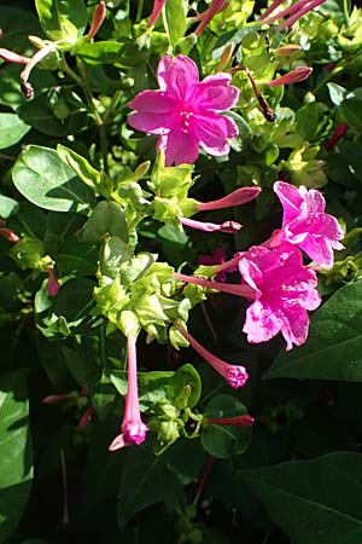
[request] How long does the slender flower tube near (132, 405) measure from end to end? Give it in inches.
[reply] 1.3in
[request] What's the distance between the slender flower tube near (132, 405) and the unopened bud near (292, 76)? Give it in inches.
[reply] 4.9in
[request] I'd like the real length of the flower petal near (153, 102), please. Give it in inches.
[reply] 0.6in
[request] Give the depth of the slender flower tube near (132, 405) relative to the camera. Give it in inches.
[reply] 16.5in
[request] Tell me the width of the green leaf near (145, 484) in the real world. Give it in inches.
[reply] 1.1in
[request] What is the depth value of the drooping bud near (217, 363)? Give it in inches.
[reply] 17.7in
